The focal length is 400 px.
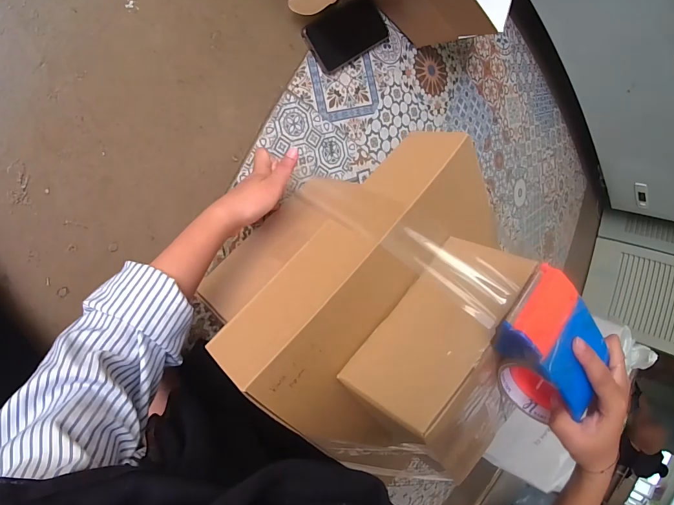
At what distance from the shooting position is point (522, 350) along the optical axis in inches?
9.62

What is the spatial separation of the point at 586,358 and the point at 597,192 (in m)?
1.571

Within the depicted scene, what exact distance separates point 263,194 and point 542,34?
2.992 feet

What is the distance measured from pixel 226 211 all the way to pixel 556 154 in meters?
1.126

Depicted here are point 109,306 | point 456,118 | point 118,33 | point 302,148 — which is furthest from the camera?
point 456,118

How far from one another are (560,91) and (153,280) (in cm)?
121.2

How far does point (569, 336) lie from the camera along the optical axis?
241 millimetres

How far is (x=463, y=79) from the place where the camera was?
748mm

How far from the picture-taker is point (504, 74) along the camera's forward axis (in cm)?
84.7

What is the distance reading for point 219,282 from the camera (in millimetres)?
461

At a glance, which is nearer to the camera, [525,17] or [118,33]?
[118,33]

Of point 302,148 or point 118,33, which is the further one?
point 302,148

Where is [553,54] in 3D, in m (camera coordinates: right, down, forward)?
(0.615, -0.525, 0.871)

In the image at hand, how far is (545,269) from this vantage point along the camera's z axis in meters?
0.260

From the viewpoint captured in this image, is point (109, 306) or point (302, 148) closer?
point (109, 306)

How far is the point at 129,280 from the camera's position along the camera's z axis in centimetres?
30.8

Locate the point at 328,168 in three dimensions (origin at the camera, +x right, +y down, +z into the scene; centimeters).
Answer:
(-1.1, -12.4, 58.0)

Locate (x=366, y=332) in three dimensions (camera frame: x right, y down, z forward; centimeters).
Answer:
(2.6, 6.9, 34.0)

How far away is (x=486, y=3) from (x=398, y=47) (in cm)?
18.0

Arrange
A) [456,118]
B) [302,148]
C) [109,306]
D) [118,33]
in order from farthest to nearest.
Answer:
[456,118], [302,148], [118,33], [109,306]

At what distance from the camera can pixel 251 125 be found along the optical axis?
497 mm

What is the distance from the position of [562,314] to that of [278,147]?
414 millimetres

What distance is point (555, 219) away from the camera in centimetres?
117.6
